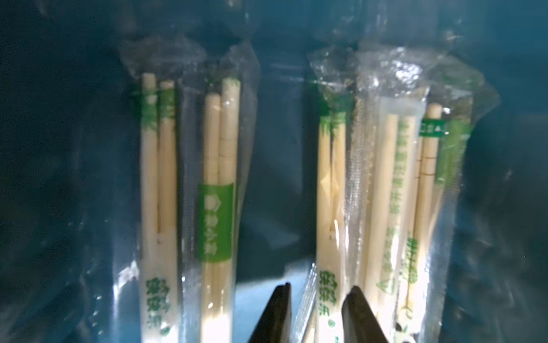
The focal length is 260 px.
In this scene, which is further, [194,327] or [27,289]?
[194,327]

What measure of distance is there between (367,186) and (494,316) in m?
0.068

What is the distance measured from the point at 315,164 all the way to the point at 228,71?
0.140 feet

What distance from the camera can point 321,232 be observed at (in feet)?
0.304

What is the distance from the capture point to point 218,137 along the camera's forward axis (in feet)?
0.287

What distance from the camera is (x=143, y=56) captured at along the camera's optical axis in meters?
0.081

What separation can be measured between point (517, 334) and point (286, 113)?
10.9 centimetres

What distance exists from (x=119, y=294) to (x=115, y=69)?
0.071 meters

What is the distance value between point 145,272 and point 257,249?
37 millimetres

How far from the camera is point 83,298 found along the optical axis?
0.097 m

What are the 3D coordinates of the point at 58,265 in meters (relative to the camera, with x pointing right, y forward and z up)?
(-0.061, 0.087, -0.025)

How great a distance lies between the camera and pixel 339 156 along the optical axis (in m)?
0.084

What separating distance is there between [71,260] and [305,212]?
0.244ft

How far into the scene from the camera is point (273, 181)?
97 millimetres

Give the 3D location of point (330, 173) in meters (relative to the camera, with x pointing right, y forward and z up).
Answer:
(0.020, 0.086, -0.001)

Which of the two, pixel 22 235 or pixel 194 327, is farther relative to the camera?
pixel 194 327

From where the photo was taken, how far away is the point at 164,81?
82mm

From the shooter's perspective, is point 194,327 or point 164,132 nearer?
point 164,132

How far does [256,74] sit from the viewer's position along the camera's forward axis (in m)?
0.086

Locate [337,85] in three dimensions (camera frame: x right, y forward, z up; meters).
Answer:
(0.021, 0.082, 0.027)

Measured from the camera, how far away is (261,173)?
96 mm
